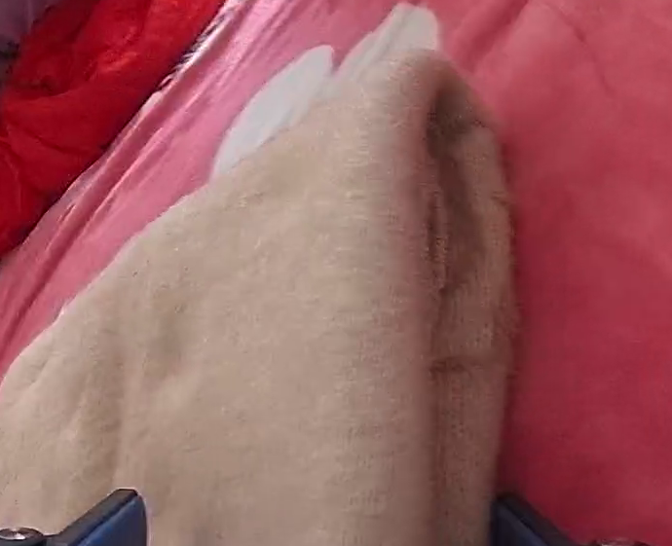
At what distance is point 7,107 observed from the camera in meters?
0.73

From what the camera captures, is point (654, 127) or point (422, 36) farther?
point (422, 36)

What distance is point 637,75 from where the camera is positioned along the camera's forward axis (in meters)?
0.18

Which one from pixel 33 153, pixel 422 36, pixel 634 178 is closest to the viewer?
pixel 634 178

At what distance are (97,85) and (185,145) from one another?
0.26 meters

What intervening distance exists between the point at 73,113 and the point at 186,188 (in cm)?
33.7

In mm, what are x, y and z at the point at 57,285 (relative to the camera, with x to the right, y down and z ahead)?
(-209, 7, 519)

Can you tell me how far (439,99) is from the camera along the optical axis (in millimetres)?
166

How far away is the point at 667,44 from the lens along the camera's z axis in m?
0.17

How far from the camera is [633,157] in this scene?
16.6 centimetres

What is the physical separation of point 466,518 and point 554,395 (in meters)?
0.04

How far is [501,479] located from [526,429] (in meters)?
0.01

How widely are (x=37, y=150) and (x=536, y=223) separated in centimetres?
64.4

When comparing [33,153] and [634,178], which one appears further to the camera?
[33,153]

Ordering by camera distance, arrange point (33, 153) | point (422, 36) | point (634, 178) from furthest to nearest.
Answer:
point (33, 153), point (422, 36), point (634, 178)

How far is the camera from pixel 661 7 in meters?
0.18

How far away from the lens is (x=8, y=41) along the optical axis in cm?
70.8

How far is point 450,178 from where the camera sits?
0.16 m

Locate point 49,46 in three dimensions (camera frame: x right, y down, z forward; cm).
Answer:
(-29.8, -24.3, 69.5)

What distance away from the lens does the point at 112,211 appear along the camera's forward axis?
51.3 centimetres

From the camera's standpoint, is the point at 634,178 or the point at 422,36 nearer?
the point at 634,178

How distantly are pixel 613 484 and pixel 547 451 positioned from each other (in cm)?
1.8

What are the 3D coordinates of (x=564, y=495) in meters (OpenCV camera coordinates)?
(0.045, 0.043, 0.133)
